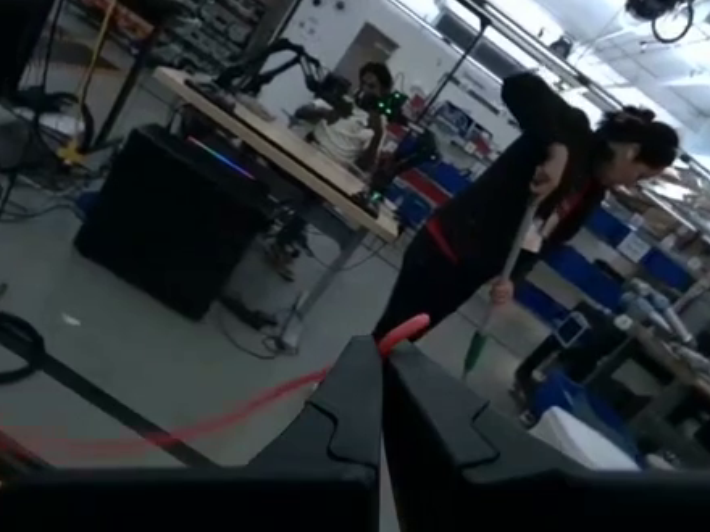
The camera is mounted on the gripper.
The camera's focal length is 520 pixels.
[INFO] the surface at (276, 270) depth estimate: 3.15 m.
[INFO] the surface at (304, 368) camera distance: 2.41 m.
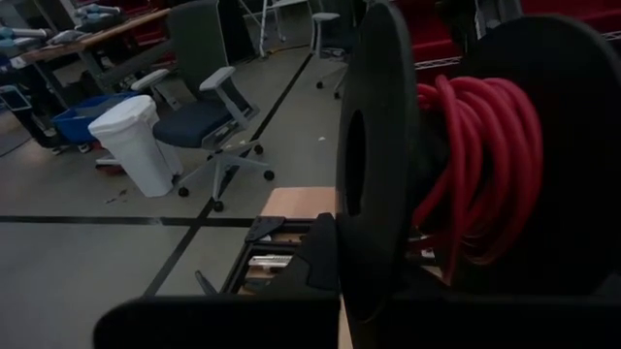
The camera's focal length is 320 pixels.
[INFO] the surface at (375, 91) depth estimate: 0.07 m.
[INFO] the surface at (163, 207) camera distance: 2.12 m.
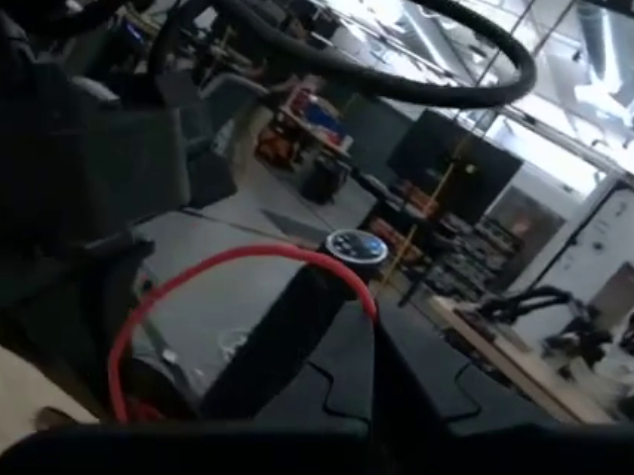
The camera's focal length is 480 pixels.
[INFO] the surface at (599, 406) depth estimate: 2.50 m.
[INFO] the surface at (28, 385) camera distance: 0.49 m.
